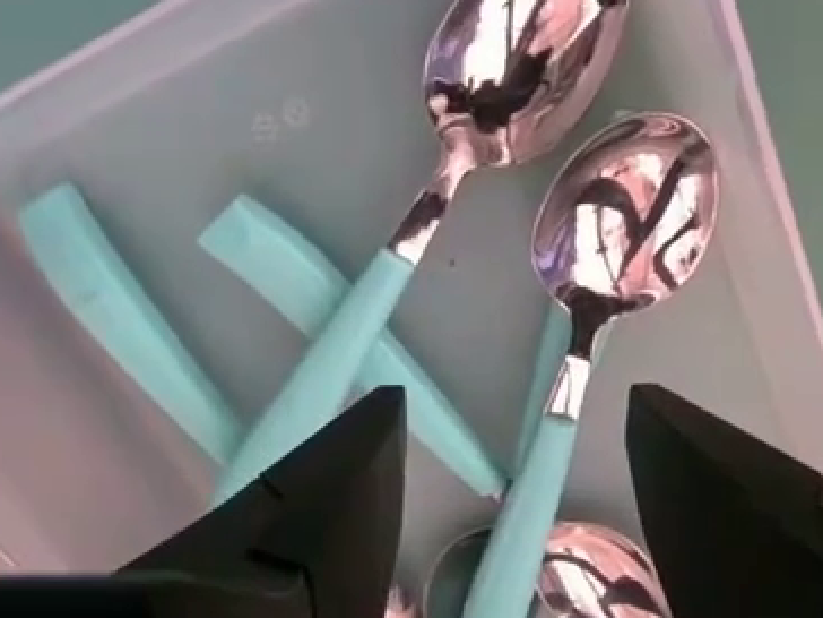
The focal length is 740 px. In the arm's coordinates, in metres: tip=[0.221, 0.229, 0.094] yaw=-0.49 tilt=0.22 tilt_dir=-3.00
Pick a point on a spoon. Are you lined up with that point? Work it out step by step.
Spoon: at (530, 30)
Where the gripper would land: (563, 246)
Gap right in the picture ≈ -0.011 m
Gap up in the picture ≈ 0.045 m
Picture right, in the arm's axes = (cos(yaw), sin(yaw)) = (cos(-0.49), sin(-0.49)) = (0.882, -0.471)
Picture up, in the arm's axes = (-sin(yaw), cos(yaw)) = (0.471, 0.882)
Move = gap right * picture right + gap up * picture up = -0.011 * (0.882, -0.471) + 0.045 * (0.471, 0.882) = (0.011, 0.045) m
New position = tip + move = (0.221, 0.229) + (0.011, 0.045) = (0.232, 0.274) m
Length of the move = sqrt(0.011^2 + 0.045^2) = 0.046 m
Lined up (within 0.02 m)? 0.046 >= 0.02, so no
